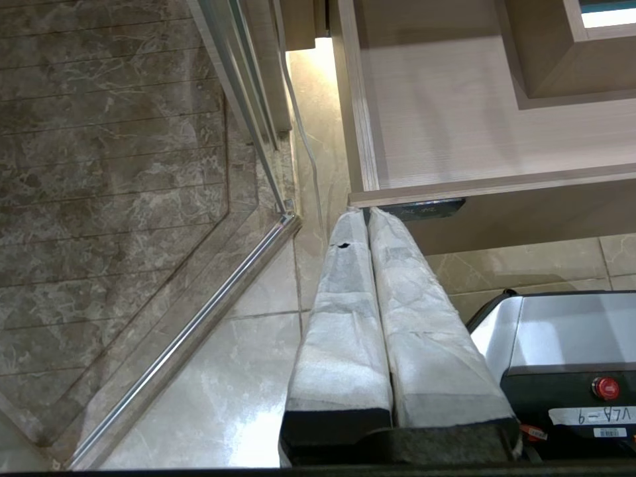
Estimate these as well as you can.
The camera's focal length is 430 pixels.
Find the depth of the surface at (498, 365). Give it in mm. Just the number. 518
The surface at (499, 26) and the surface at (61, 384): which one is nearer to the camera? surface at (499, 26)
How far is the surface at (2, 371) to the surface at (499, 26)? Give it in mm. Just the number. 994
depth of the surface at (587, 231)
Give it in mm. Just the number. 499
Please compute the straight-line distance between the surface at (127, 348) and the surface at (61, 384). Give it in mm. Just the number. 124
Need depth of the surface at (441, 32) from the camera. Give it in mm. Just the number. 632
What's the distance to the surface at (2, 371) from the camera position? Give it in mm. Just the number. 765
